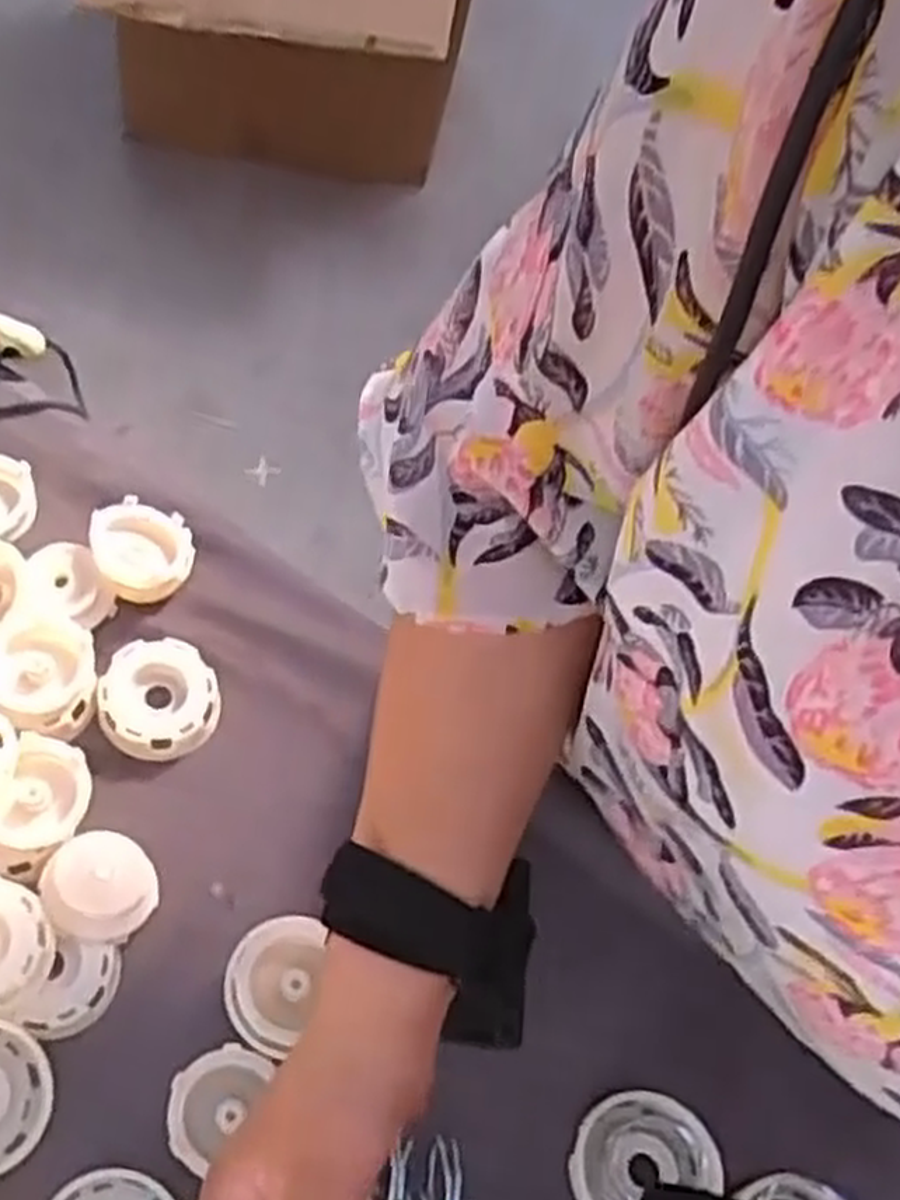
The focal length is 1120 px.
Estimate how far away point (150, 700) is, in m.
0.56
